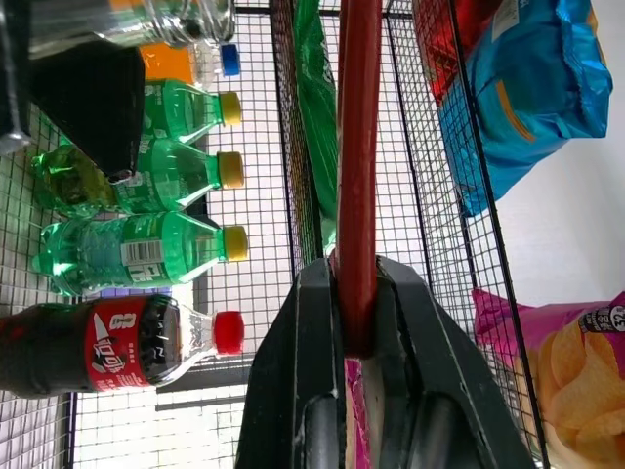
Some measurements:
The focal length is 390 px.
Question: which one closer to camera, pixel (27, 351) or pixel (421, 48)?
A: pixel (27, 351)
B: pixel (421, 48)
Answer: A

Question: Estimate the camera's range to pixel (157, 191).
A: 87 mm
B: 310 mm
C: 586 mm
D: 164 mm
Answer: B

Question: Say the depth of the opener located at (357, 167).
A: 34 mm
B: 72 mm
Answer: B

